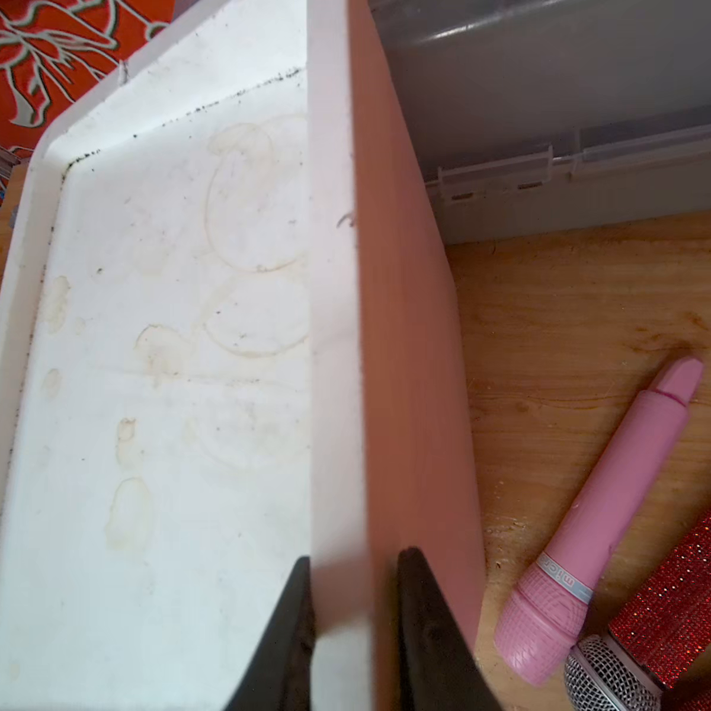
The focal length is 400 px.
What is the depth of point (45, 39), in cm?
48.5
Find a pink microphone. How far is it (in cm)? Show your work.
Location: (542, 618)
Opposite edges: (516, 671), (672, 363)
Apparent span = √((672 - 516)² + (671 - 363)²) = 345 px
Real span ≈ 22.6 cm
Distance = focal length · real span / apparent span = 400 · 22.6 / 345 = 26.2 cm
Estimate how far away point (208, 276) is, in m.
0.154
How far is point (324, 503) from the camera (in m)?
0.084
